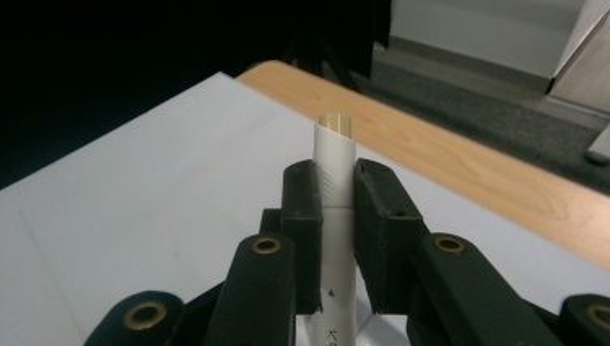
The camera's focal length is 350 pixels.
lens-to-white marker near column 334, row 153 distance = 99 mm.
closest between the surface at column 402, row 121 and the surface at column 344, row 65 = The surface at column 402, row 121.
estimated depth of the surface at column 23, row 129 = 723 mm.
